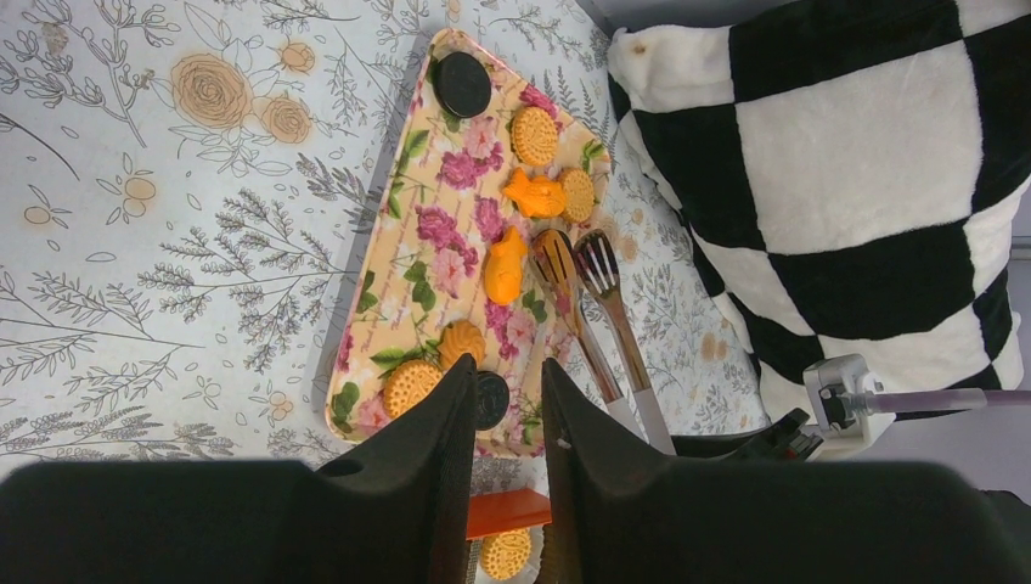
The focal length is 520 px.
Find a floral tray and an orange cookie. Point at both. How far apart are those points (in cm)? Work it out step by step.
Floral tray: pixel (445, 209), depth ~ 38.8 cm
Orange cookie: pixel (535, 133), depth ~ 43.1 cm
Gap in the image plane ~ 9.8 cm
Depth gap = 43.1 - 38.8 = 4.3 cm
Total distance = sqrt(gap in the image plane**2 + depth gap**2) = sqrt(9.8**2 + 4.3**2) = 10.7 cm
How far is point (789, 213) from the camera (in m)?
0.460
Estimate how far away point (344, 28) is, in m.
0.332
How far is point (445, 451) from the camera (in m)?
0.086
